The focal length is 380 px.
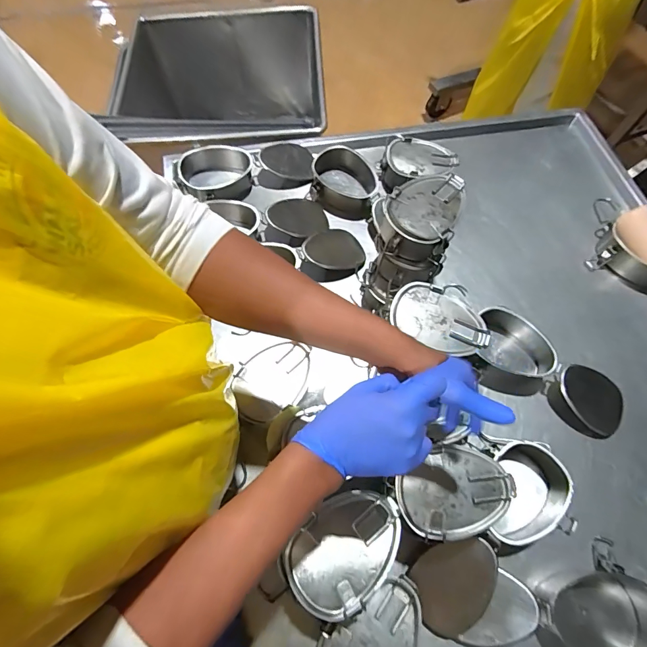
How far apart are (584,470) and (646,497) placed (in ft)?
0.346

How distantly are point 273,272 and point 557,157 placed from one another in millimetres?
975

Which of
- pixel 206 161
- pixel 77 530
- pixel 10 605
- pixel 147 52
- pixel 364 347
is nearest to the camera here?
pixel 10 605

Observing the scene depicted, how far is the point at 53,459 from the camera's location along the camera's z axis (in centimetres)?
19.7

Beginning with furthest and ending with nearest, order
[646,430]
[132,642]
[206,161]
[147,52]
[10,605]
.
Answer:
[147,52] → [206,161] → [646,430] → [132,642] → [10,605]

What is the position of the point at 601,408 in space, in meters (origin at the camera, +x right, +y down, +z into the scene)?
(0.514, 0.157, 0.705)

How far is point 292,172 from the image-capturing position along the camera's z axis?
0.898 m

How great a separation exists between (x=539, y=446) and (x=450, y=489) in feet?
0.684

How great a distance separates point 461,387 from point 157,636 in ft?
1.127

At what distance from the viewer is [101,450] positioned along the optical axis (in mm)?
227

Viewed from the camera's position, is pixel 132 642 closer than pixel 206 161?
Yes

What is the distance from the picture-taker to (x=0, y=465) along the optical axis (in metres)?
0.174

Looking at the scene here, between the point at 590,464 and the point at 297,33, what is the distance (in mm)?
1624

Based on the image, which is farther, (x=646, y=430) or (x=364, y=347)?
(x=646, y=430)

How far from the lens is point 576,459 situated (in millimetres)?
677

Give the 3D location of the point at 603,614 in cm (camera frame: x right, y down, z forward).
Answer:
(42.8, 44.4, 58.2)

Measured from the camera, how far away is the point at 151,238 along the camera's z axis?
343 millimetres

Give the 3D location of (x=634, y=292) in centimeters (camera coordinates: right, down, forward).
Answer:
(68.5, -6.7, 83.9)

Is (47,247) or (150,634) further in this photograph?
(150,634)

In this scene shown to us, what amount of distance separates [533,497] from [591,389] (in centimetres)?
23.1

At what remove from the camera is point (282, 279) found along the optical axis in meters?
0.396

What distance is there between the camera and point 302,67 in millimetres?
1523

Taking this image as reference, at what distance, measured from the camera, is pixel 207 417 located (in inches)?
14.08
